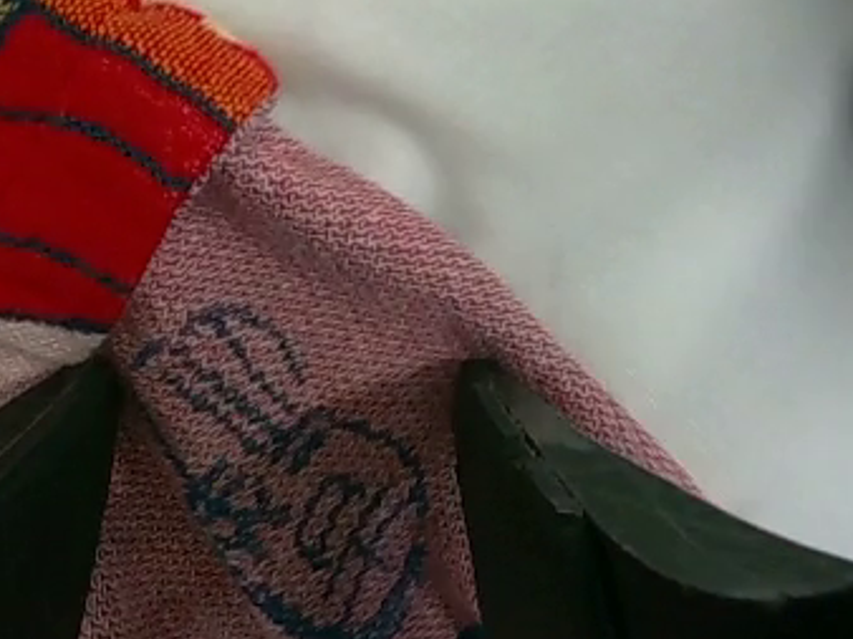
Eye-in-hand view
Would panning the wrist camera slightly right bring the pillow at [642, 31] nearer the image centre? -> yes
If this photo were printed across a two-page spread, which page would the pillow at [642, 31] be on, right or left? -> right
